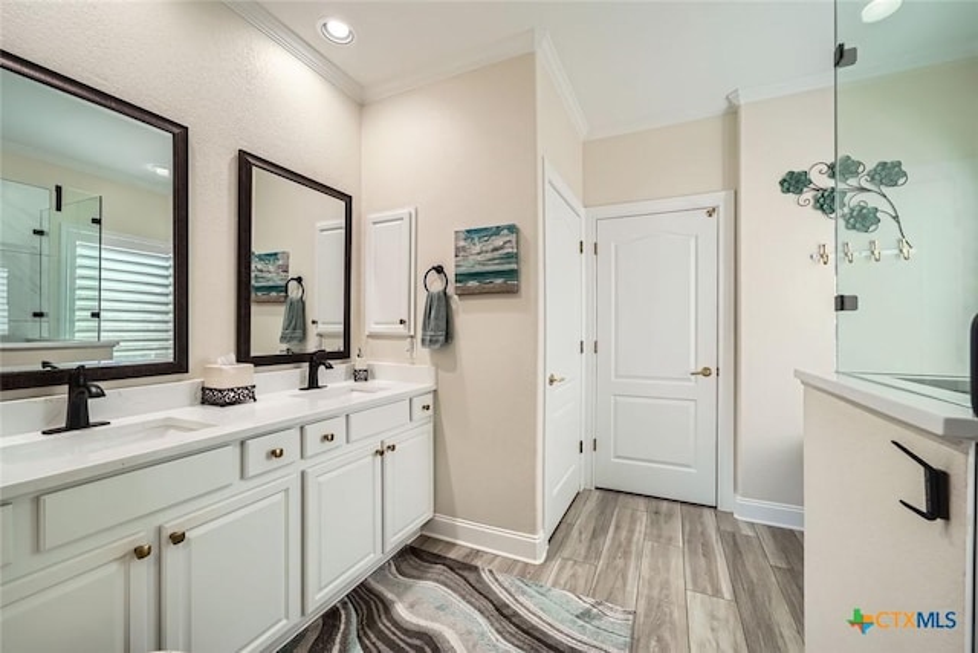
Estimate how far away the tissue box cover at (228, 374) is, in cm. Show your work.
Opposite edges: (202, 376), (254, 375)
Real size ≈ 22.0 cm
Apparent size = √((254 - 202)² + (376 - 375)²) = 52 px
Focal length ≈ 390 px
Distance = focal length · real size / apparent size = 390 · 22.0 / 52 = 165.0 cm
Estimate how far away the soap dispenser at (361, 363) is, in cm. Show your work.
Opposite edges: (361, 347), (360, 382)
Real size ≈ 21.0 cm
Apparent size = √((361 - 360)² + (382 - 347)²) = 35 px
Distance = focal length · real size / apparent size = 390 · 21.0 / 35 = 234.0 cm
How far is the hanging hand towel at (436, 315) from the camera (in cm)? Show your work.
Opposite edges: (435, 289), (435, 348)
Real size ≈ 33.2 cm
Apparent size = 348 - 289 = 59 px
Distance = focal length · real size / apparent size = 390 · 33.2 / 59 = 219.5 cm
